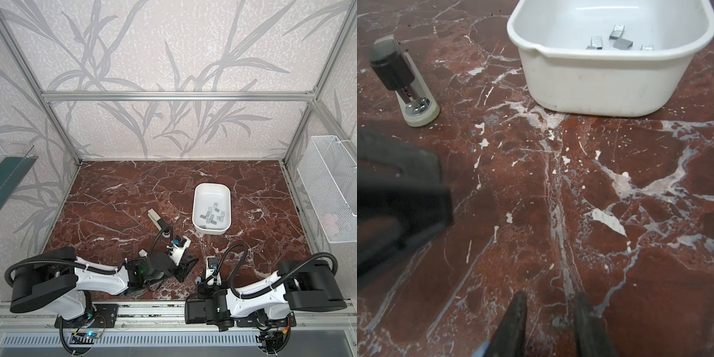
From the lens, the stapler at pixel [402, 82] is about 19.2 cm away.
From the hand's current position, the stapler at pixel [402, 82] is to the left.
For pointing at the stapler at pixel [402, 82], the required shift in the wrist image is up.
